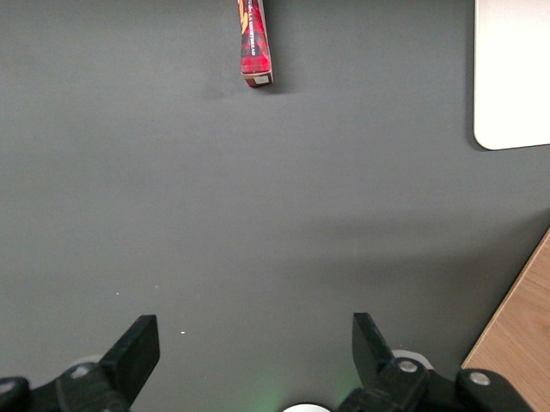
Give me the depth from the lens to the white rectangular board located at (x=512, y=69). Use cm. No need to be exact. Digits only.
52
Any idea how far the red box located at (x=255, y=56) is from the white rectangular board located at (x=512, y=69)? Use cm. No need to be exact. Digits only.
40
